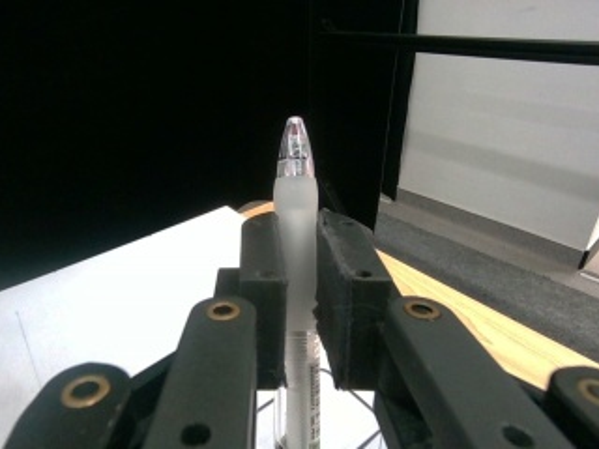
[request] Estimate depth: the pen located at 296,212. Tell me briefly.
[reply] The depth is 0.094 m.
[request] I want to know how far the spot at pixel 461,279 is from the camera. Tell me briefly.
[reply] Approximately 1.518 m.
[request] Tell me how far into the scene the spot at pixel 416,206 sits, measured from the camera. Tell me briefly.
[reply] Approximately 1.931 m.
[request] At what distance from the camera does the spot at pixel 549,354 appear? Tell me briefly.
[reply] Looks like 0.390 m.
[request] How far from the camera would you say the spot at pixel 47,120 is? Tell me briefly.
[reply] I'd estimate 0.841 m.
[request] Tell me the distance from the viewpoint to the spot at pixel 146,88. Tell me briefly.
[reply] The camera is 0.977 m from the spot at pixel 146,88.
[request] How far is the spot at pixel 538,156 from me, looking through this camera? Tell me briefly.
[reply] The spot at pixel 538,156 sits about 1.490 m away.
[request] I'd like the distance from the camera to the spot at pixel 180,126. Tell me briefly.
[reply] It's roughly 1.077 m from the lens.
